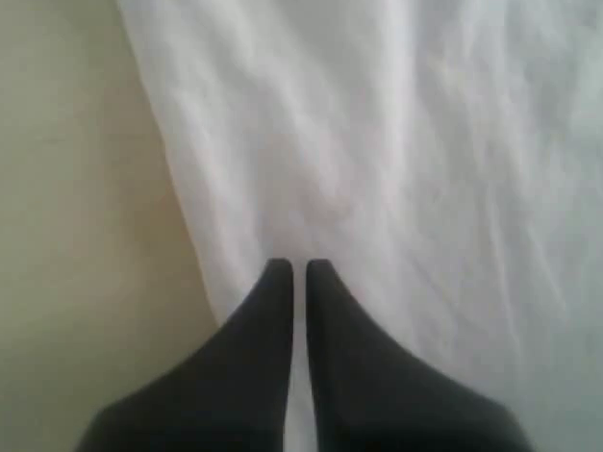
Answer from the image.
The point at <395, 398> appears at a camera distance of 0.069 m.
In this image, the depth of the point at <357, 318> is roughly 0.096 m.
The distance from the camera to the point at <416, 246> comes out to 0.152 m.
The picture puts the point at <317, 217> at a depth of 0.142 m.
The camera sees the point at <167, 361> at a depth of 0.138 m.
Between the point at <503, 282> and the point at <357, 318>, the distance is 0.086 m.
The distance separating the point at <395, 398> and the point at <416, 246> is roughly 0.088 m.
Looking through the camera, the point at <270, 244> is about 0.141 m away.
